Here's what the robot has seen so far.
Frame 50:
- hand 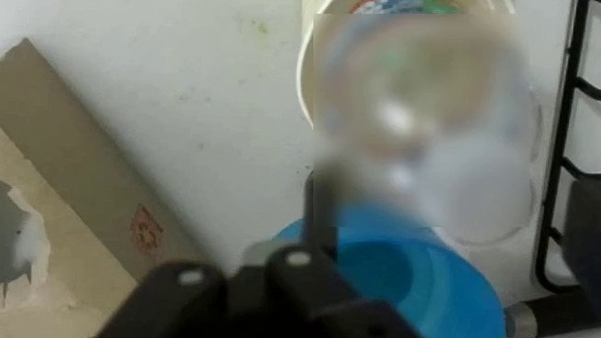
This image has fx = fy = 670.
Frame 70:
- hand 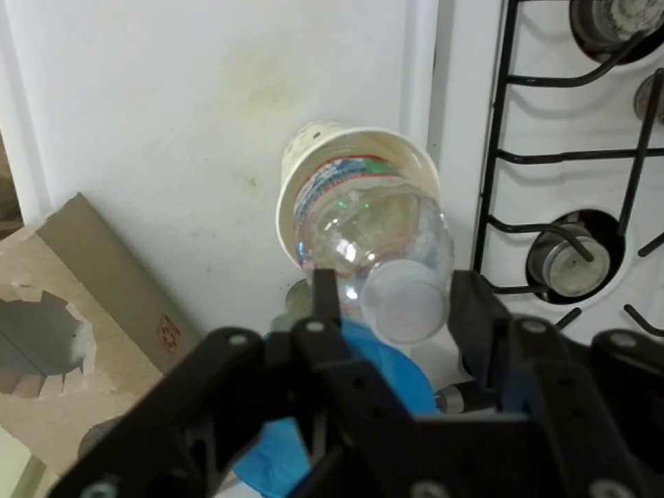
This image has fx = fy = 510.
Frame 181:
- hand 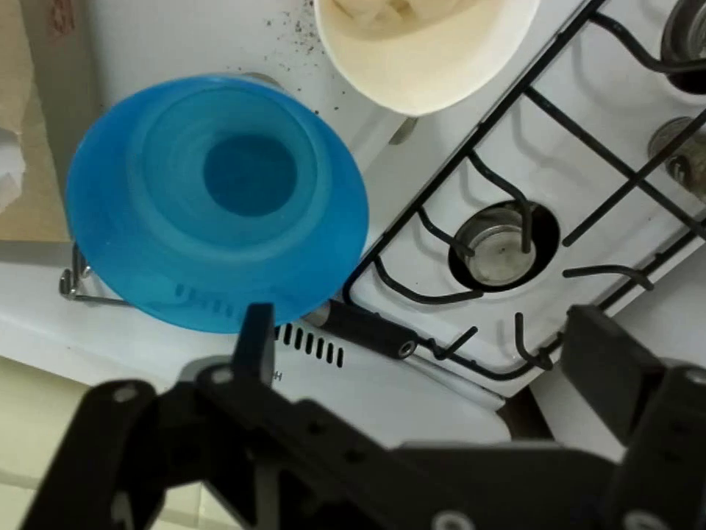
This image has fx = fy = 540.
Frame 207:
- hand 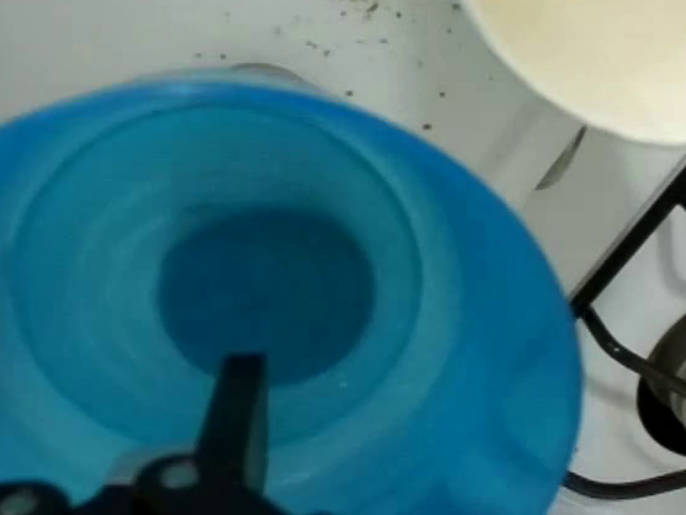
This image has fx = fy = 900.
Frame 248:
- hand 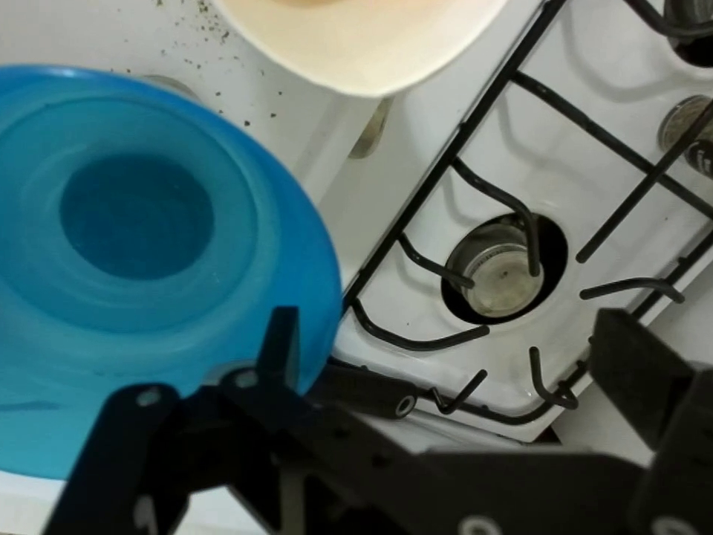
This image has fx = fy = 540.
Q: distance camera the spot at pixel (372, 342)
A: Around 39.3 cm
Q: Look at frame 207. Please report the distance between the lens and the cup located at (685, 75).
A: Around 16.6 cm
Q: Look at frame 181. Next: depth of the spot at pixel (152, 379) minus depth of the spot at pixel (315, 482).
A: Around 27.8 cm
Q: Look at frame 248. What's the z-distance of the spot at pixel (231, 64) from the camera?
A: Around 23.0 cm
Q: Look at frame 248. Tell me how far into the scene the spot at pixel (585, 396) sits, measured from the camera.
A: Around 50.7 cm
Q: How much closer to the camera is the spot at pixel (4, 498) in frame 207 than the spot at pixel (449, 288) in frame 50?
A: 20.0 cm
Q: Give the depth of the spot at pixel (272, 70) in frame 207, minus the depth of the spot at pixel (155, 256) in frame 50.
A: -9.7 cm
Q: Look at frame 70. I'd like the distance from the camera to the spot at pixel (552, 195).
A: Around 47.0 cm
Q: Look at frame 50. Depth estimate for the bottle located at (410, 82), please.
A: Around 17.8 cm
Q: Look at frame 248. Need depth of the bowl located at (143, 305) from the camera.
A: Around 18.0 cm
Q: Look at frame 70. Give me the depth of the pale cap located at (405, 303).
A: Around 16.6 cm
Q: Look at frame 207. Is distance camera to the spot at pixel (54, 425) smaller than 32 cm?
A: Yep
